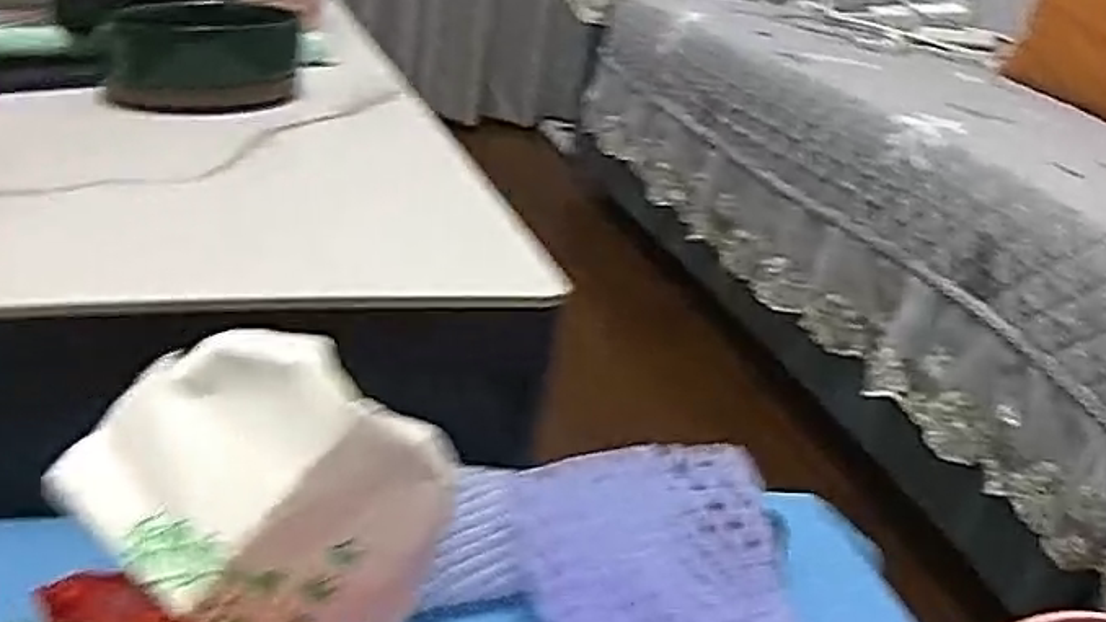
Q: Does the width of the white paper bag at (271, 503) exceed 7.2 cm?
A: yes
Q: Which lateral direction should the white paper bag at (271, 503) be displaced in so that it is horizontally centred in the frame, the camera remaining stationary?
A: right
